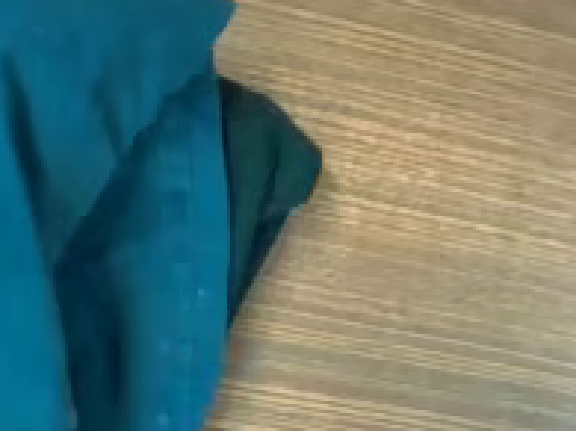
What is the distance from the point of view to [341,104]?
1.094 ft

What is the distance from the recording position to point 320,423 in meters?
0.317

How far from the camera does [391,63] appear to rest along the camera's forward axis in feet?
1.115

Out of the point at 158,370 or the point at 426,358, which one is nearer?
the point at 158,370

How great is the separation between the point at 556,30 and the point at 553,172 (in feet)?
0.166

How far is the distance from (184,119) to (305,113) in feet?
0.249

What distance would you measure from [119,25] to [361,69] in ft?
0.415

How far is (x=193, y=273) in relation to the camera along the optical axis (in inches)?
10.52

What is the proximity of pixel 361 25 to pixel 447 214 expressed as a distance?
2.79 inches

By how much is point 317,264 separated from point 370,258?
1.9 centimetres

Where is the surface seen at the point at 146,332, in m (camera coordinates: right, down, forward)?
(-0.040, 0.032, 0.262)

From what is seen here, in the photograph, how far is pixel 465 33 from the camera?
34.8 cm

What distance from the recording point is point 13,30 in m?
0.210

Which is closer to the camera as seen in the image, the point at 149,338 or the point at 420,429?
the point at 149,338

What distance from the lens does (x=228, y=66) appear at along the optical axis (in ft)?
1.069

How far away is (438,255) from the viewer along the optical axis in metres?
0.335

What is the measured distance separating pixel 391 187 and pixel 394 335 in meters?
0.050

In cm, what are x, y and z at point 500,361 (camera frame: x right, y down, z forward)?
(7.1, 5.0, 33.6)

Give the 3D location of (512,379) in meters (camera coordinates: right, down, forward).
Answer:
(0.075, 0.056, 0.336)

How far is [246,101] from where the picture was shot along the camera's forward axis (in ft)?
0.937

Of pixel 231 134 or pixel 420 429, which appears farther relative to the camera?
pixel 420 429
